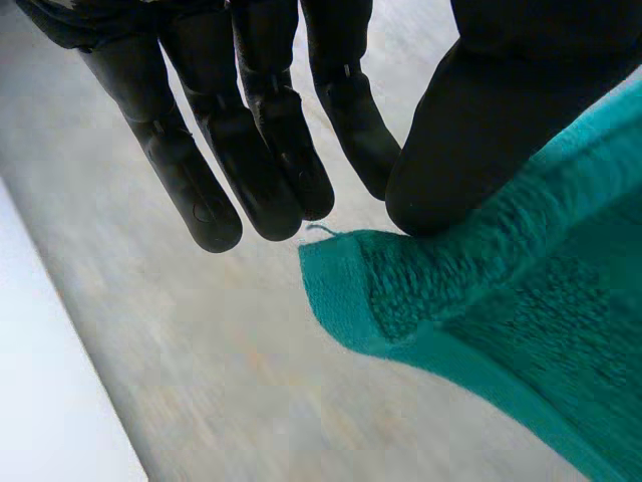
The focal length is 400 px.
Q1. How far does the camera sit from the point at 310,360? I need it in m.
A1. 0.566m

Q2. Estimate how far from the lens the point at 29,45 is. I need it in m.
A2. 0.942m

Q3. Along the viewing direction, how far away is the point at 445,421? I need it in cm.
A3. 50.4cm

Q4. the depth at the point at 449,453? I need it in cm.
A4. 49.1cm

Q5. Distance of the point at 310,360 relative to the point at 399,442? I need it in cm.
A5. 15.8cm

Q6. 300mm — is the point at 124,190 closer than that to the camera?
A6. no

